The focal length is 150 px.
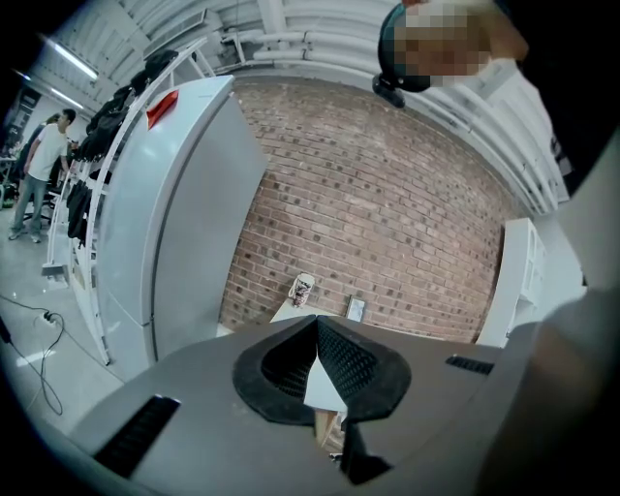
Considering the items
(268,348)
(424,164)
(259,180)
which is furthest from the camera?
(424,164)

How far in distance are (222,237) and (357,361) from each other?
73.2 cm

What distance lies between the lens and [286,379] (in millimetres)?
67

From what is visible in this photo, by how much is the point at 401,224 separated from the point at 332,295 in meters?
0.614

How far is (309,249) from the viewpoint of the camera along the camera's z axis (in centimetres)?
84.3

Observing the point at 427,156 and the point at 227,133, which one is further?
the point at 427,156

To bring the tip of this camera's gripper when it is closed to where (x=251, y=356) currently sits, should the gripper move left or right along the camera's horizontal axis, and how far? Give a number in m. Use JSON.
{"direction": "left", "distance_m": 0.036}

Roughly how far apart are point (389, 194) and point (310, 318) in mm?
959

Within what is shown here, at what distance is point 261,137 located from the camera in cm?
86.7

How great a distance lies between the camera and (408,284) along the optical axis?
82.5 cm

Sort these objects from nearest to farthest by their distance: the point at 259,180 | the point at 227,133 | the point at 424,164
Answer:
the point at 227,133
the point at 259,180
the point at 424,164

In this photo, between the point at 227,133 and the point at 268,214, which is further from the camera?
the point at 268,214

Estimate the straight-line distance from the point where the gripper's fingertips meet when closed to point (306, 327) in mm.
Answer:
22

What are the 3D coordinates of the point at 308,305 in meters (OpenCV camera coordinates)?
(-0.031, 0.358, 0.835)

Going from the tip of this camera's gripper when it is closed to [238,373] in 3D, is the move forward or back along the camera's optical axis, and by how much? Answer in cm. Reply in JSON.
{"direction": "back", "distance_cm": 6.7}

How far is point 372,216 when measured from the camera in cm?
83.8

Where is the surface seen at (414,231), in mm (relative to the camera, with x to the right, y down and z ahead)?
(643, -94, 830)

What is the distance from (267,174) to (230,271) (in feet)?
2.179

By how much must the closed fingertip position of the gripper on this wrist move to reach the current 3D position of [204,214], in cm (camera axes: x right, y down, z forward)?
(-41.4, -17.0, 35.7)

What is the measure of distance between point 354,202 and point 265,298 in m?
0.790

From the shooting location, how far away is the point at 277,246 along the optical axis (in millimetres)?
848

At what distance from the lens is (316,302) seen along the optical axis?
2.742 ft

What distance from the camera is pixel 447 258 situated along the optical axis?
0.819 m

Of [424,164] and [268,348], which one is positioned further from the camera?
[424,164]

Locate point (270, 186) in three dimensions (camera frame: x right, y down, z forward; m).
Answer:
(-0.268, -0.370, 0.857)

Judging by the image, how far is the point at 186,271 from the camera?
1.467 feet

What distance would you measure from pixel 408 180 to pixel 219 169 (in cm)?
106.7
